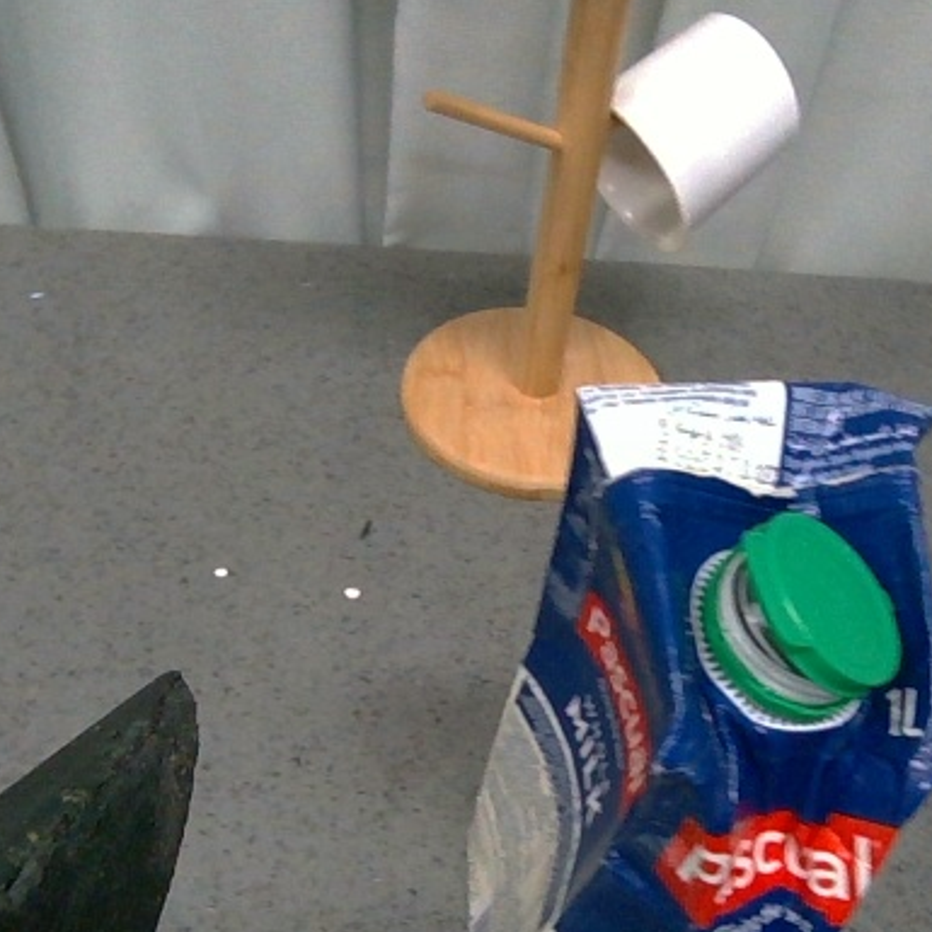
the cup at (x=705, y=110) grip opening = 0.063 m.
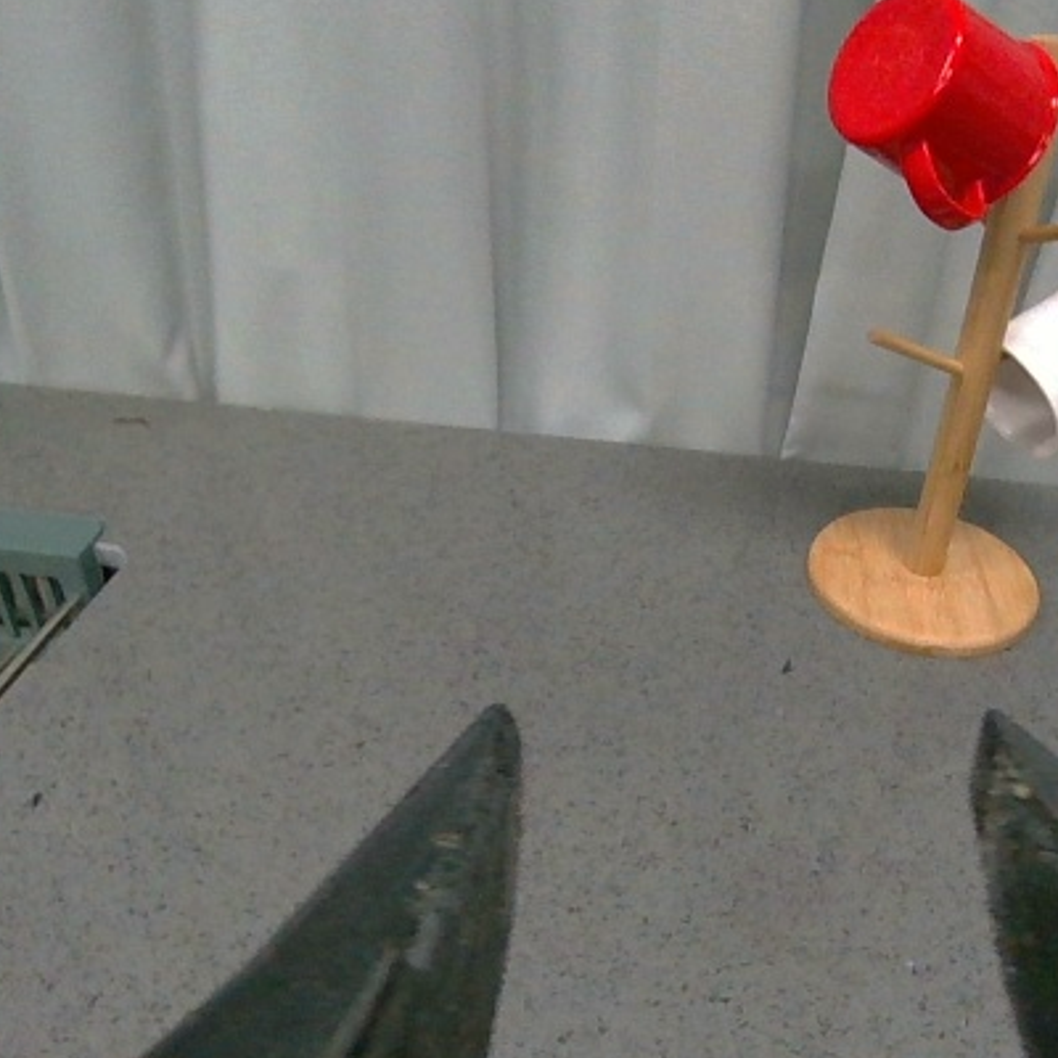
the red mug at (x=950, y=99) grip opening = 0.064 m.
